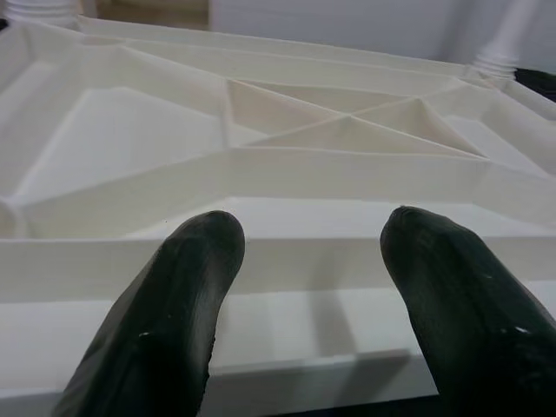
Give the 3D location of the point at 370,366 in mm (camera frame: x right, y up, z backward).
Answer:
(29, -51, -112)

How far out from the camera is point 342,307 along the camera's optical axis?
0.454 ft

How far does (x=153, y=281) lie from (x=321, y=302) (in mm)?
90

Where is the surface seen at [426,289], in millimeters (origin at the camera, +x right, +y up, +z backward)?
(30, -17, -73)

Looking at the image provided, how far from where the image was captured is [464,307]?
61 millimetres

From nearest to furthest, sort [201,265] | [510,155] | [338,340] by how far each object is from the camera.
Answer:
[201,265] → [338,340] → [510,155]

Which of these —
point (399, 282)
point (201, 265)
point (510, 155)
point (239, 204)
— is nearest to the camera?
point (201, 265)

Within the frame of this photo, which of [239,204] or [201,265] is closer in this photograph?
[201,265]

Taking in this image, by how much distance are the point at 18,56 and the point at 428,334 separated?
10.69 inches

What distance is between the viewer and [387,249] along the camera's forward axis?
0.099 m

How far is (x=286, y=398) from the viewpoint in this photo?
0.109 m

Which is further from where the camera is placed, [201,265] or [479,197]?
[479,197]

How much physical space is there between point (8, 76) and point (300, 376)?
0.773ft

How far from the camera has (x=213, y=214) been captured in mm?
94

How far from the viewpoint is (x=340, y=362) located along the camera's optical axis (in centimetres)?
10.6

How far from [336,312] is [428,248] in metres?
0.070

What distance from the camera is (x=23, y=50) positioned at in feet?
0.729

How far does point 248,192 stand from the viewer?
177mm

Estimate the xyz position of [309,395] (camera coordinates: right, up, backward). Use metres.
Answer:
(0.009, -0.061, -0.112)

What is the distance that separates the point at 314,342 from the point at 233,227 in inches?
2.29

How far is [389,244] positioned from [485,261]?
1.23 inches

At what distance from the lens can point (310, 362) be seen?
106 mm

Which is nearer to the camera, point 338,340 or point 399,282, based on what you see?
point 399,282
